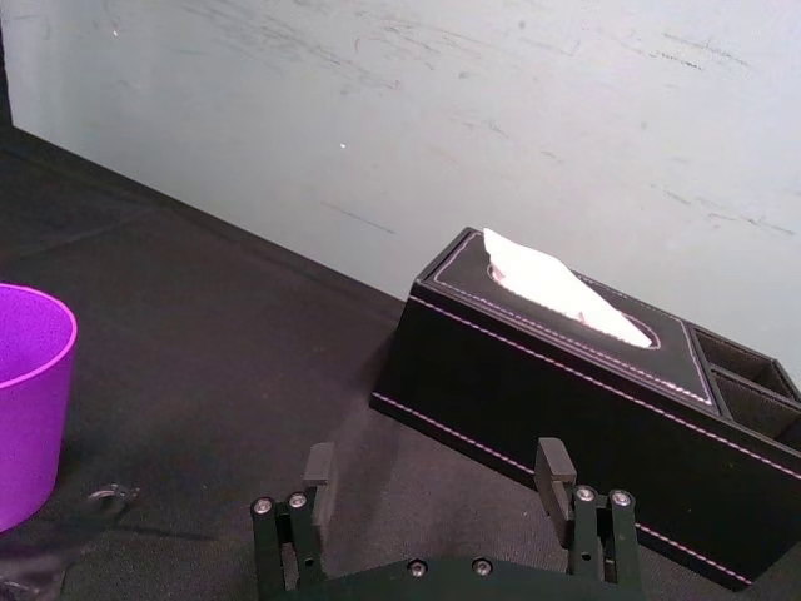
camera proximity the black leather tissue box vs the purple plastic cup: The purple plastic cup.
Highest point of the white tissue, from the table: 11 cm.
